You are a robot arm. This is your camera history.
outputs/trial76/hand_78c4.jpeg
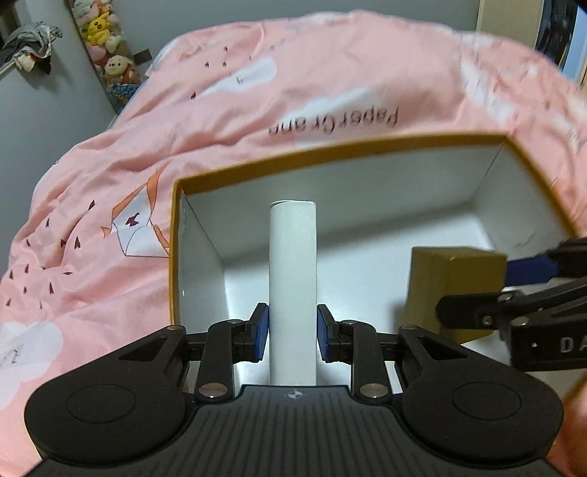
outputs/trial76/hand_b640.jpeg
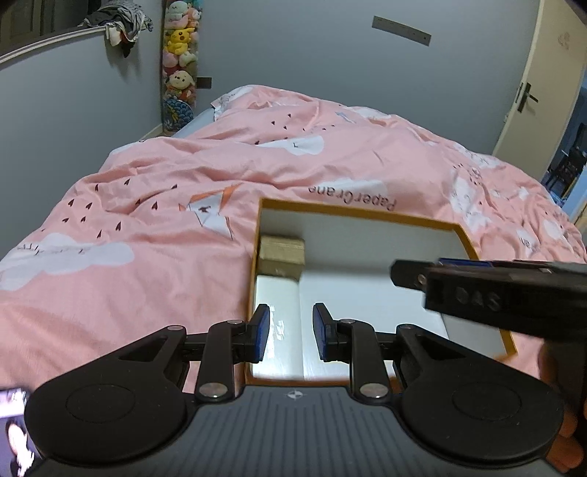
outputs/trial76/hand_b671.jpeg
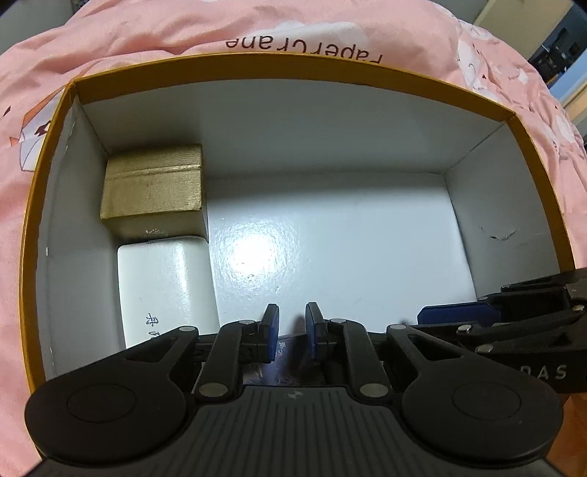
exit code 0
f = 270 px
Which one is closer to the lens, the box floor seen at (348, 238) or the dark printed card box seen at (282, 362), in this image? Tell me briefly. the dark printed card box
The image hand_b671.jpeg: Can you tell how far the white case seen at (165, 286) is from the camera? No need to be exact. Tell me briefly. Roughly 14 centimetres.
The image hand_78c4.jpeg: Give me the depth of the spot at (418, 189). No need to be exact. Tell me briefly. The depth is 23 centimetres.
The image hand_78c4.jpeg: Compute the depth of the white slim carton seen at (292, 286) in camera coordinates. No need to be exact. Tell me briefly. 15 centimetres.
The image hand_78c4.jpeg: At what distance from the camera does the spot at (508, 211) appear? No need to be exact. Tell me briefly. I'd estimate 21 centimetres.
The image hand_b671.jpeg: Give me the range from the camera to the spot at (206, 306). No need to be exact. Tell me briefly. 16 centimetres from the camera.
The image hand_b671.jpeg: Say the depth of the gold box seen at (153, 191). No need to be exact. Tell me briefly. Around 13 centimetres.
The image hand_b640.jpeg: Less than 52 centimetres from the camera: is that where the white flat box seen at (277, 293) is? Yes.
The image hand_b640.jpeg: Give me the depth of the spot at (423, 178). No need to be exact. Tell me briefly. Estimated at 51 centimetres.
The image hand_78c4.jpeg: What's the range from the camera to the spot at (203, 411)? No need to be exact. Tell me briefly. 5 centimetres.
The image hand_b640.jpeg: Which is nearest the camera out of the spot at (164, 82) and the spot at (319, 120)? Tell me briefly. It's the spot at (319, 120).
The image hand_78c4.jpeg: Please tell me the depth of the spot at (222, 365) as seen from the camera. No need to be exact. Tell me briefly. It's about 7 centimetres away.
